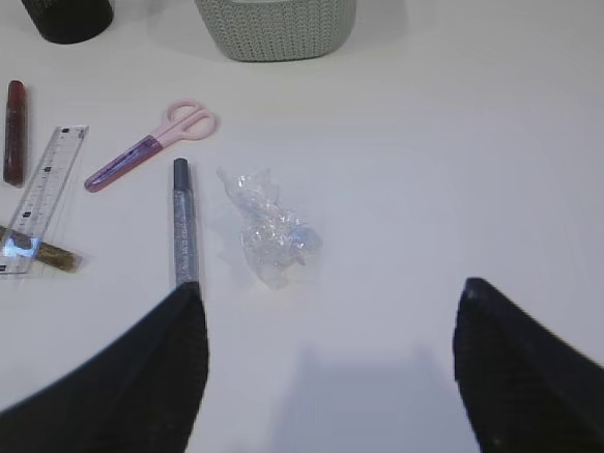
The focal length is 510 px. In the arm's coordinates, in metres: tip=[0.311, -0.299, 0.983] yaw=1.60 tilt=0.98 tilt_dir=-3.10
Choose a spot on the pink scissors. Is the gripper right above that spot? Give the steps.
Pink scissors: pixel (173, 130)
Spot straight below the gripper: (332, 423)
Error right in the image ≈ -0.137 m
Error up in the image ≈ 0.243 m
Image right, in the arm's axes = (cos(yaw), sin(yaw)) = (cos(1.60), sin(1.60)) = (-0.029, 1.000)
Image up, in the arm's axes = (-sin(yaw), cos(yaw)) = (-1.000, -0.029)
Move = error right · image right + error up · image up = -0.137 · (-0.029, 1.000) + 0.243 · (-1.000, -0.029) = (-0.239, -0.144) m
Goal = tip + move = (0.311, -0.299) + (-0.239, -0.144) = (0.072, -0.443) m
Length of the move = √((-0.239)² + (-0.144)²) = 0.279 m
Lined up (within 0.02 m)? 0.279 ≥ 0.02, so no
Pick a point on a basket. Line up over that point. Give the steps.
Basket: pixel (267, 9)
Spot straight below the gripper: (332, 423)
Error right in the image ≈ -0.051 m
Error up in the image ≈ 0.330 m
Image right, in the arm's axes = (cos(yaw), sin(yaw)) = (cos(1.60), sin(1.60)) = (-0.029, 1.000)
Image up, in the arm's axes = (-sin(yaw), cos(yaw)) = (-1.000, -0.029)
Move = error right · image right + error up · image up = -0.051 · (-0.029, 1.000) + 0.330 · (-1.000, -0.029) = (-0.329, -0.061) m
Goal = tip + move = (0.311, -0.299) + (-0.329, -0.061) = (-0.018, -0.360) m
Length of the move = √((-0.329)² + (-0.061)²) = 0.335 m
Lined up to begin with (within 0.02 m)? 0.335 ≥ 0.02, so no
